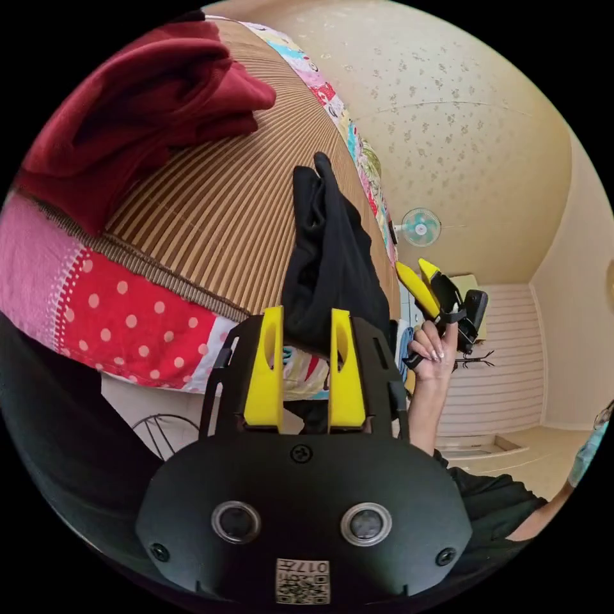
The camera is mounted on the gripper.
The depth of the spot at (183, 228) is 112 millimetres.
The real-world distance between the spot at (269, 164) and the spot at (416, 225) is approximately 1801 millimetres.
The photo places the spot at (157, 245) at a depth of 96 millimetres.
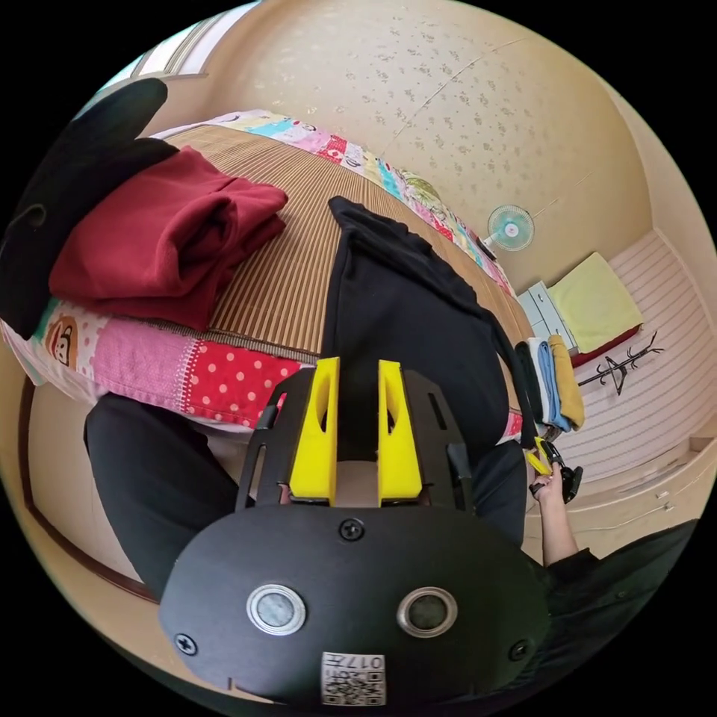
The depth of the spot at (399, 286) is 400 millimetres.
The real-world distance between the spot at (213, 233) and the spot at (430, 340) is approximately 373 millimetres.
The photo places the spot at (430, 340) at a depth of 387 millimetres.
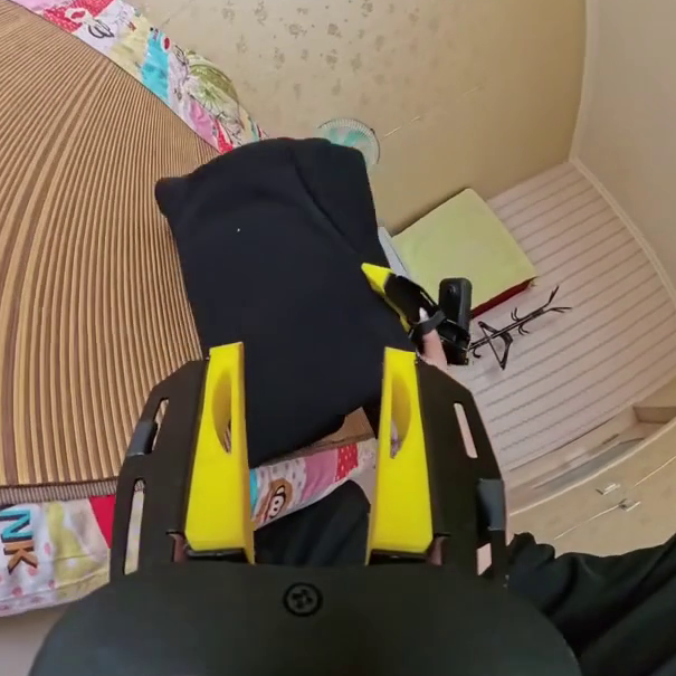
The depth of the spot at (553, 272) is 2588 millimetres.
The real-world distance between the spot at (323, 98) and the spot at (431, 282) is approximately 1676 millimetres.
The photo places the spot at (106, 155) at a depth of 349 millimetres.
